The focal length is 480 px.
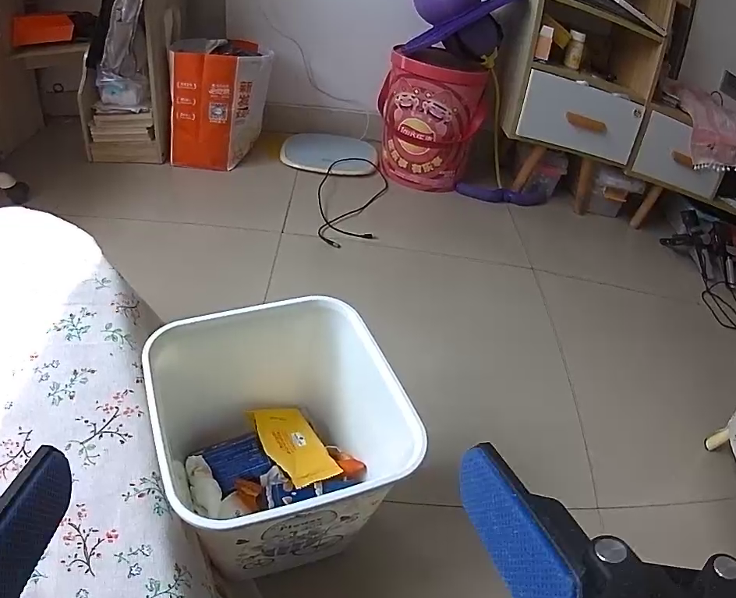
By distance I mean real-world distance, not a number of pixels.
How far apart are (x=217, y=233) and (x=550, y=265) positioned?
31.35 inches

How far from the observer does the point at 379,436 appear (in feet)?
1.585

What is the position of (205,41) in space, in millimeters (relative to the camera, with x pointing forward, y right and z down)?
(1184, -430, -749)

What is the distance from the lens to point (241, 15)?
1205mm

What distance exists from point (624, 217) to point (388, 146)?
82.6 centimetres

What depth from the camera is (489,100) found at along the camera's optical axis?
1.192m

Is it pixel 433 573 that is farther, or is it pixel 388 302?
pixel 388 302

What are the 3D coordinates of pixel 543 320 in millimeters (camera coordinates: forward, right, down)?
(978, 377, 41)

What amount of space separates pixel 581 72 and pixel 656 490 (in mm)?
1001

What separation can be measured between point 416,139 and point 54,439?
1093mm

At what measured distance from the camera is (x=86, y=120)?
1127mm

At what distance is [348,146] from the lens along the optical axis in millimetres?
1392

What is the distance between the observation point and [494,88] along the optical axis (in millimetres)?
1173

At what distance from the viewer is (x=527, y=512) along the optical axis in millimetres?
90

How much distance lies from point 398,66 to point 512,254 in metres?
0.544

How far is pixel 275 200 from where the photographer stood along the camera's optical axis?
114.8cm

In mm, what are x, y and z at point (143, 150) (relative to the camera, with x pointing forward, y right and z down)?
(1197, -613, -428)

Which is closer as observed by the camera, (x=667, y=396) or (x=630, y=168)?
(x=667, y=396)

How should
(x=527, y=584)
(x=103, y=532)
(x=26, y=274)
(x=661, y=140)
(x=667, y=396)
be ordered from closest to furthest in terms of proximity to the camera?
(x=527, y=584)
(x=103, y=532)
(x=26, y=274)
(x=667, y=396)
(x=661, y=140)

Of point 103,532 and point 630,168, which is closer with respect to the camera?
point 103,532

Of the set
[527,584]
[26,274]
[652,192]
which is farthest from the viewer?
[652,192]

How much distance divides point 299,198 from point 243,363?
72.8cm

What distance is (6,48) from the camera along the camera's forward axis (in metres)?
1.053
